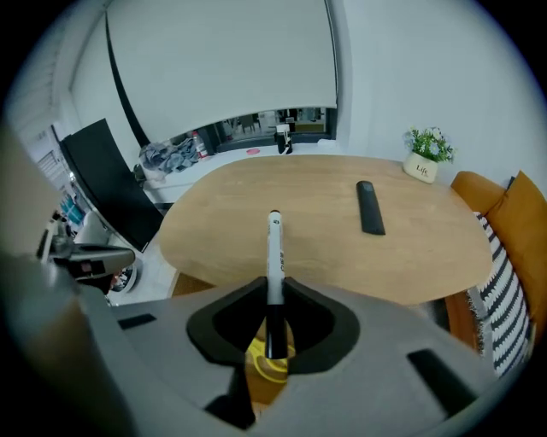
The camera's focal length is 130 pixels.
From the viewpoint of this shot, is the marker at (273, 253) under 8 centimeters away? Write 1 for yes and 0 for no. 0
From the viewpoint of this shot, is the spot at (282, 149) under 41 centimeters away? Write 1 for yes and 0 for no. 0
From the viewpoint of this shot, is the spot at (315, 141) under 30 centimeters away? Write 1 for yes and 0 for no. 0
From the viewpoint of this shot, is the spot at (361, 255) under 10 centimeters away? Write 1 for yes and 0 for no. 0
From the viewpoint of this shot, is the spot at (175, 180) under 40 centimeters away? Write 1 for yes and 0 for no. 0
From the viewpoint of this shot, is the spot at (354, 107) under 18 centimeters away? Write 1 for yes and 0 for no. 0
